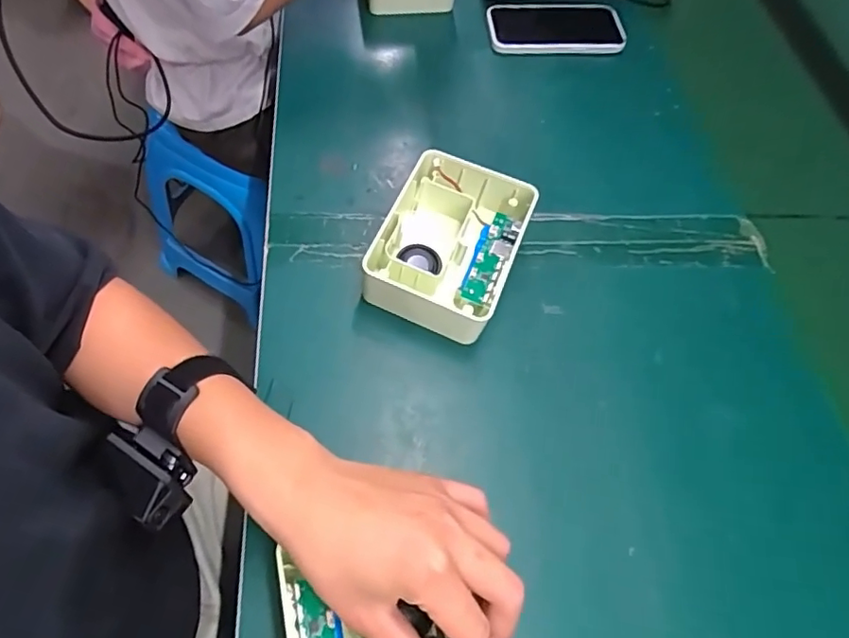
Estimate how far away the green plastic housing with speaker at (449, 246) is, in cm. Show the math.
Edges: (477, 164), (414, 324)
True size: about 14.3 cm
Size in the image = sqrt((477 - 414)^2 + (324 - 164)^2) = 172 px
Focal length: about 560 px
Depth = focal length * true size / size in the image = 560 * 14.3 / 172 = 46.6 cm
